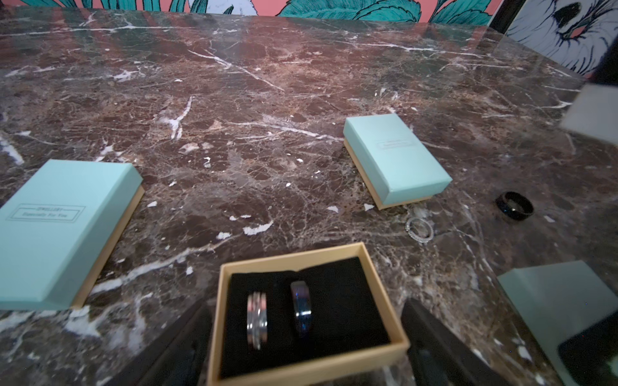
What's nearer the camera in this picture, the spot at (190, 324) or the spot at (117, 353)? -> spot at (190, 324)
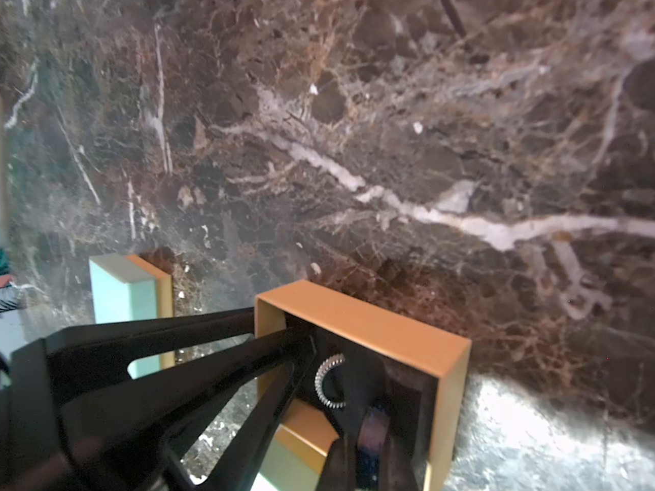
What's nearer the camera in this picture, the spot at (507, 104) or the spot at (455, 428)? -> spot at (507, 104)
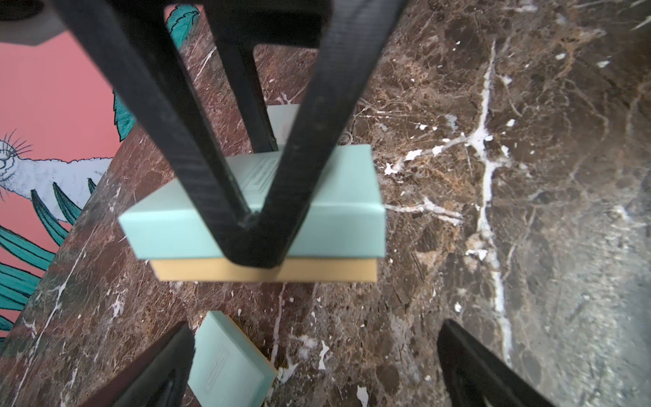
What's nearer the camera in this picture, the spot at (265, 248) or the spot at (390, 405)? -> spot at (265, 248)
